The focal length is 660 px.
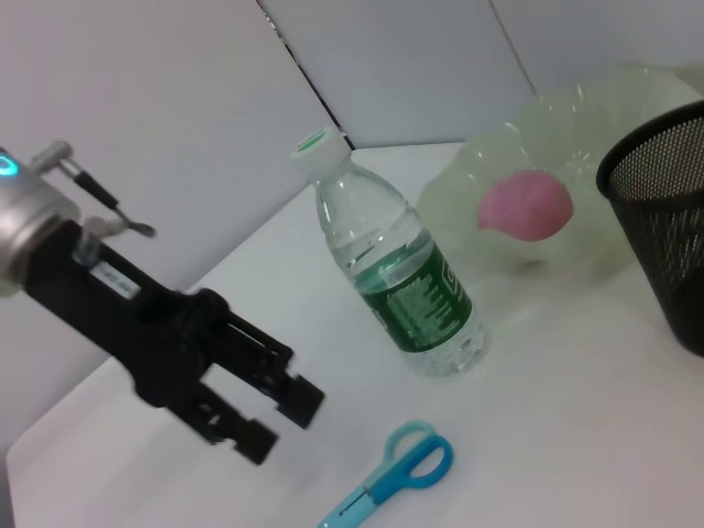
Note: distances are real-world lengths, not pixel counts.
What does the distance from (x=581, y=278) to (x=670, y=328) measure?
0.09 m

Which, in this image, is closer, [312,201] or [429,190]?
[429,190]

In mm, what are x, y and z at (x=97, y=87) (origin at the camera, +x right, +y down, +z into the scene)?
(-319, -217, 818)

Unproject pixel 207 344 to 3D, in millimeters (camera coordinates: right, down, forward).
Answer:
(-82, 43, 361)

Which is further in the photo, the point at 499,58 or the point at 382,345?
the point at 499,58

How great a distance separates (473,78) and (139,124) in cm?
43.0

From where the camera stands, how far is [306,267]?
729 mm

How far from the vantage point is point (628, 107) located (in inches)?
20.26

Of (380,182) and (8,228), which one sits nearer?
(8,228)

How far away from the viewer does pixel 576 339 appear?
16.01 inches

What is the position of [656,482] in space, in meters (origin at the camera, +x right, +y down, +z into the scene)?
(0.134, 0.098, 0.303)

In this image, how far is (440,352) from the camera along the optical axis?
0.43m

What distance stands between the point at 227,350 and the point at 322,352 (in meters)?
0.21

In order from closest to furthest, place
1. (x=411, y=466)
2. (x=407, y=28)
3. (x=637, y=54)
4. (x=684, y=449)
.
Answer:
1. (x=684, y=449)
2. (x=411, y=466)
3. (x=637, y=54)
4. (x=407, y=28)

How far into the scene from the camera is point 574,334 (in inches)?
16.16

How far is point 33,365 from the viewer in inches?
32.65

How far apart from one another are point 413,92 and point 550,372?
1.523 ft

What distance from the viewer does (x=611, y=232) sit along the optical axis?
45.4cm

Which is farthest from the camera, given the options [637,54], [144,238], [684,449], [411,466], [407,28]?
[144,238]

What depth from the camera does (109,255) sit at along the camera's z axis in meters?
0.35

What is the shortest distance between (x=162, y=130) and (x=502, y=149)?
18.64 inches

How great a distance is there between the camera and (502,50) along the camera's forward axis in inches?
24.37

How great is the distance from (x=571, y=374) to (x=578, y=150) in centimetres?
24.7
